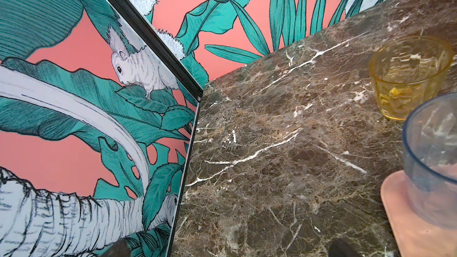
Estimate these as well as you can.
Query: How deep is the tray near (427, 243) relative to the fingertips, in the gripper's pointing direction in centimetres? Digits only.
Result: 9.2
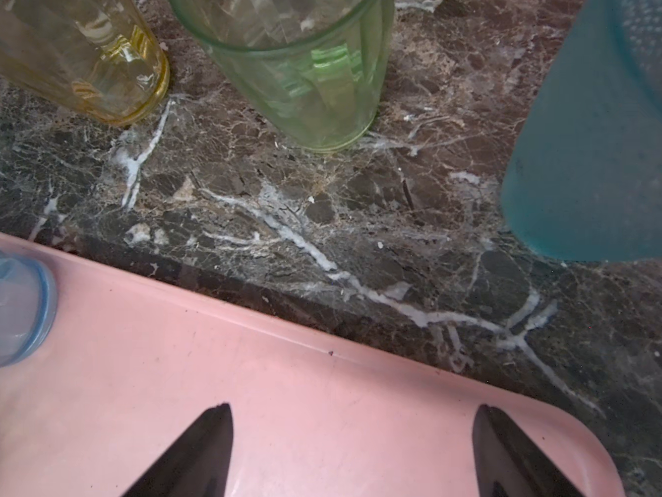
Query: How deep is the salmon-pink tray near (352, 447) relative to the fingertips, in the gripper's pointing direction in centimetres? Digits only.
Result: 3.8
